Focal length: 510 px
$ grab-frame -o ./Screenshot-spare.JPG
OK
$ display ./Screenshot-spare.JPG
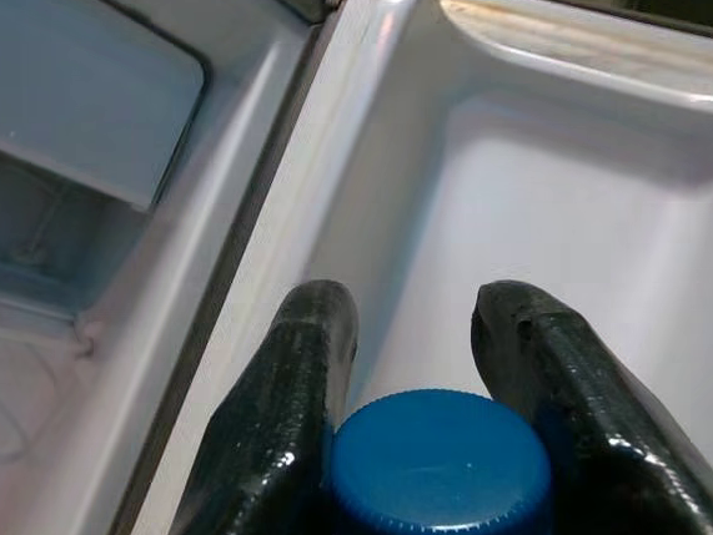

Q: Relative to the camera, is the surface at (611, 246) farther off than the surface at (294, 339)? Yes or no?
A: Yes.
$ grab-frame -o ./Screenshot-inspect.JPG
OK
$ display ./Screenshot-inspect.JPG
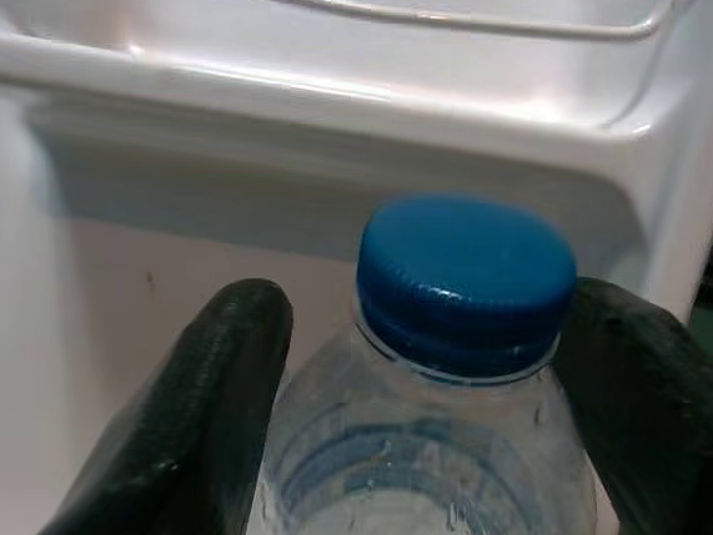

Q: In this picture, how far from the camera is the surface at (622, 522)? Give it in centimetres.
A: Approximately 6.5cm.
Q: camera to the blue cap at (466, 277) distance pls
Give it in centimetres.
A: The depth is 6.6cm.
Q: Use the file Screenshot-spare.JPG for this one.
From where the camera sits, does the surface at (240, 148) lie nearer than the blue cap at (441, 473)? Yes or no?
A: No.
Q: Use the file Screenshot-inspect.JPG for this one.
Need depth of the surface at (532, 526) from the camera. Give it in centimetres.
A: Maybe 7.9cm.
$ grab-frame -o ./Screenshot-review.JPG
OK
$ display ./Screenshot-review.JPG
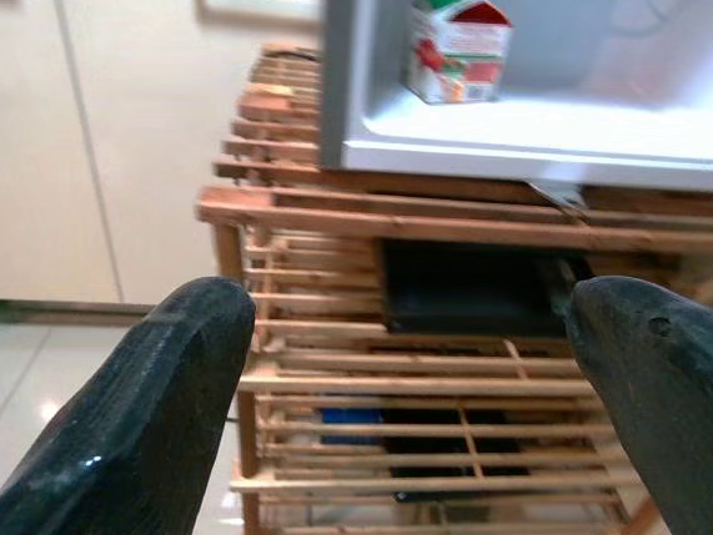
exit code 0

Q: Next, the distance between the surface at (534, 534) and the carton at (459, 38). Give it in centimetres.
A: Around 76.6cm, point to point.
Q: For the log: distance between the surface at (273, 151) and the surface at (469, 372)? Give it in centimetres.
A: That's roughly 29.6cm.
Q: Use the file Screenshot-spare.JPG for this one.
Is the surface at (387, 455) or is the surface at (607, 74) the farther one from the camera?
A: It's the surface at (607, 74).
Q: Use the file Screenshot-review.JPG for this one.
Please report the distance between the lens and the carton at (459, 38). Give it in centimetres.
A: That's 43.9cm.
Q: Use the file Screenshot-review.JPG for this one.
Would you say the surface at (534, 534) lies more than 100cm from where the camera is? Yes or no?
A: No.
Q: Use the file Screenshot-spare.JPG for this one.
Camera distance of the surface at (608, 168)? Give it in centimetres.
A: Around 19.8cm.
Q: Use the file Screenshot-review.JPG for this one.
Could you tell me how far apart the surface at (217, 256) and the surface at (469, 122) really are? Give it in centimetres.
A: That's roughly 24.8cm.
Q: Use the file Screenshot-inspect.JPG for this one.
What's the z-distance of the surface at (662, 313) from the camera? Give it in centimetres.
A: About 6.6cm from the camera.
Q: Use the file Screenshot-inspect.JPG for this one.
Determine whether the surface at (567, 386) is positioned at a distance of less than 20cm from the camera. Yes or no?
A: Yes.
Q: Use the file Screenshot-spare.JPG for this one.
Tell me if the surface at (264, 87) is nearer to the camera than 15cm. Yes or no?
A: No.
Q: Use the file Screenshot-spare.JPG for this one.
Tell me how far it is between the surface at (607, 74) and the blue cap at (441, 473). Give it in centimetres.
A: That's roughly 18.8cm.
